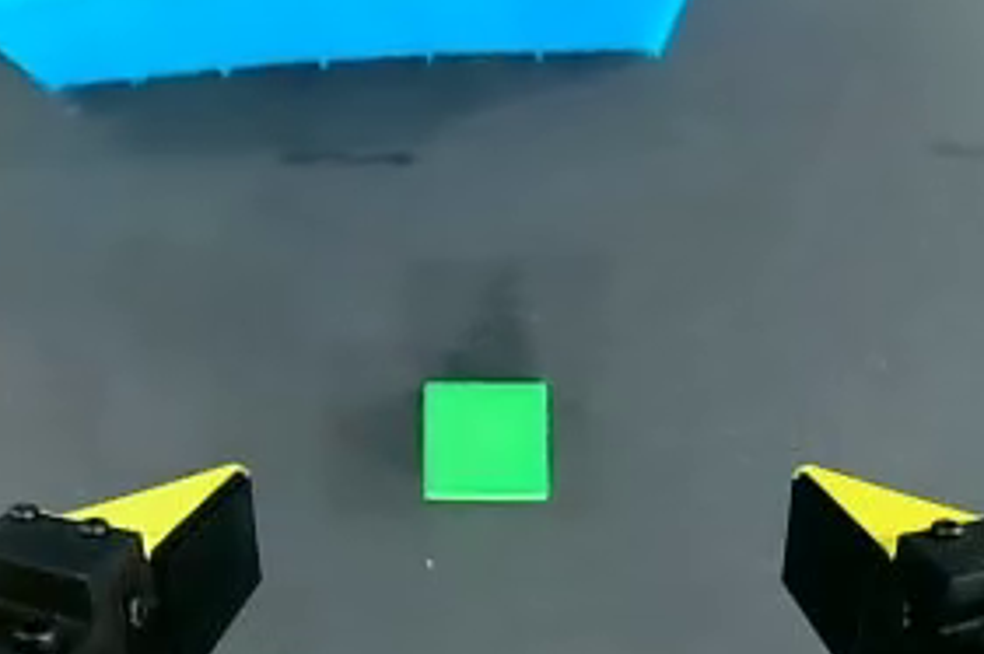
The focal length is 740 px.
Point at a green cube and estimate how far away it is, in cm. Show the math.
Location: (481, 428)
Edge pixels: (425, 442), (548, 442)
Apparent span = 548 - 425 = 123 px
True span: about 2.9 cm
Depth = focal length * true span / apparent span = 740 * 2.9 / 123 = 17.4 cm
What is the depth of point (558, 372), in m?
0.20
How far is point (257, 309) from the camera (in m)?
0.20
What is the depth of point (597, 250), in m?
0.21
